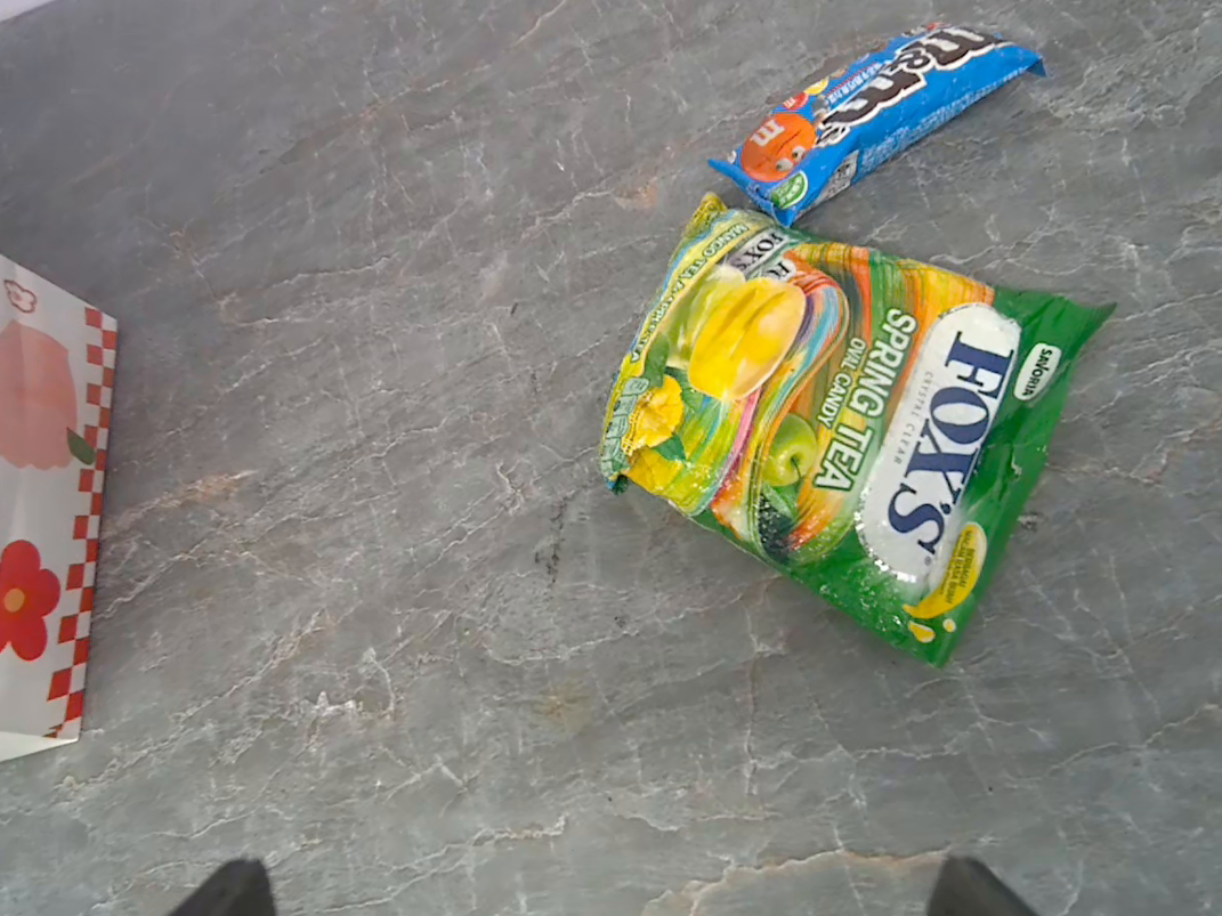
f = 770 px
- Suppose the green packet at (841, 388) and a cup placed at the exact middle of the image trade positions. Which way does the cup travel, left or right?
= right
- Trimming the image from the top edge downward, which of the green packet at (841, 388) or the blue packet at (879, 103) stays visible longer?
= the green packet
